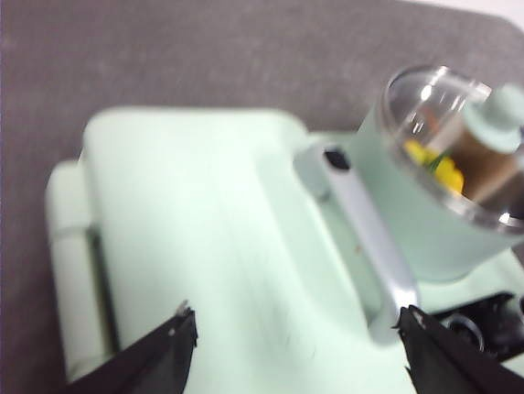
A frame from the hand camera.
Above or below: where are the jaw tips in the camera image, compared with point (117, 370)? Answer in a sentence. The jaw tips appear above point (117, 370) in the camera image.
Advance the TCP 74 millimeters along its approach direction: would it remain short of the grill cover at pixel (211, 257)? Yes
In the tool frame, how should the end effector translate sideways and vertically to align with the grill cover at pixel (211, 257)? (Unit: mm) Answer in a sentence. You'd move 53 millimeters to the left and 36 millimeters down.
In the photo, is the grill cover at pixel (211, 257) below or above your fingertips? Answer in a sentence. The grill cover at pixel (211, 257) appears above the fingertips in the photo.
